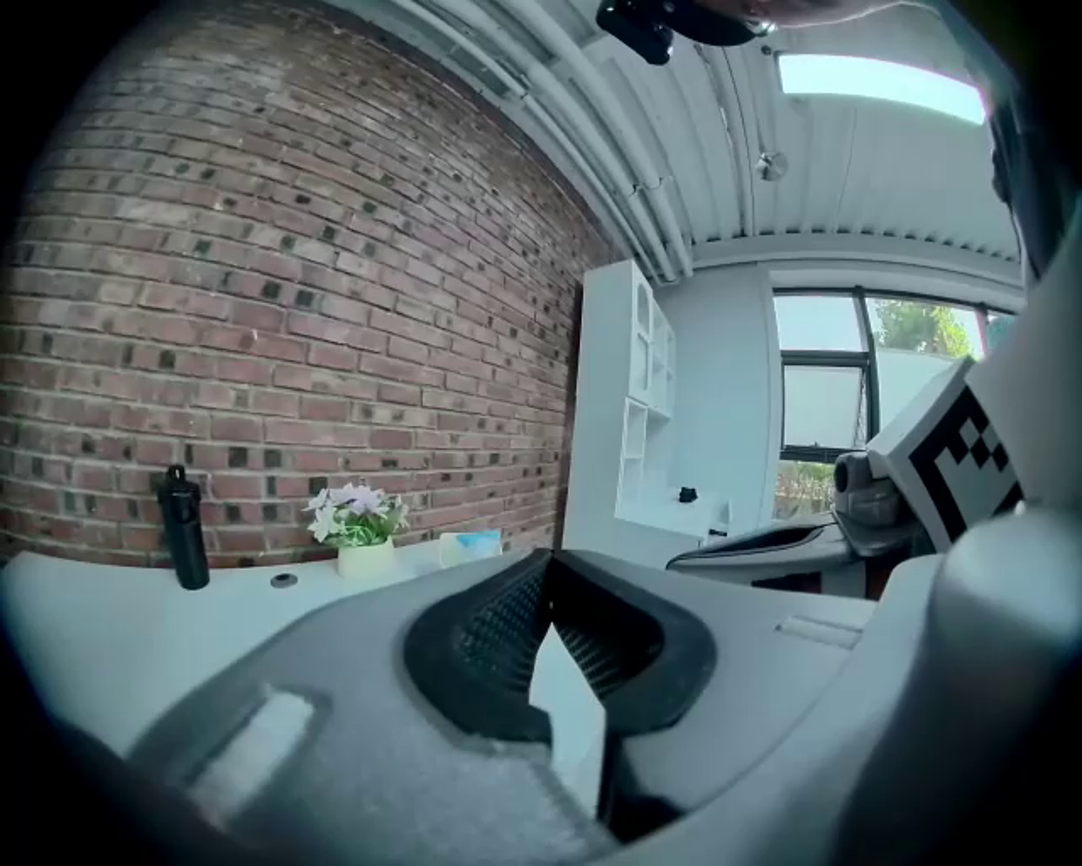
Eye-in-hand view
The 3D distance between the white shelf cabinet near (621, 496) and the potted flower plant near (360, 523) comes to 902 millimetres.
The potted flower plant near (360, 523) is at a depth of 423 millimetres.
